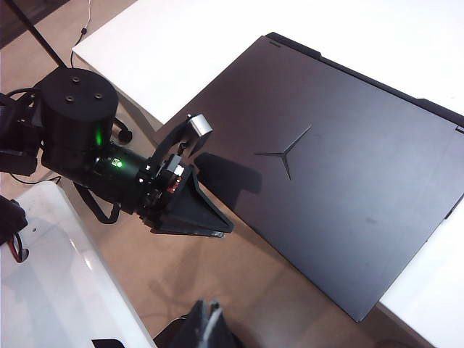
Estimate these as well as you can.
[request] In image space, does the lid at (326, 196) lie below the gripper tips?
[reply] no
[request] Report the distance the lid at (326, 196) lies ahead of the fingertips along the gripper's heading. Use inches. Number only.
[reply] 9.6
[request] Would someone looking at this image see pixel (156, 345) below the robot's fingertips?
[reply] yes
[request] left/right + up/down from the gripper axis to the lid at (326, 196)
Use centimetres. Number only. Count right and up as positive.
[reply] +10.6, -13.5
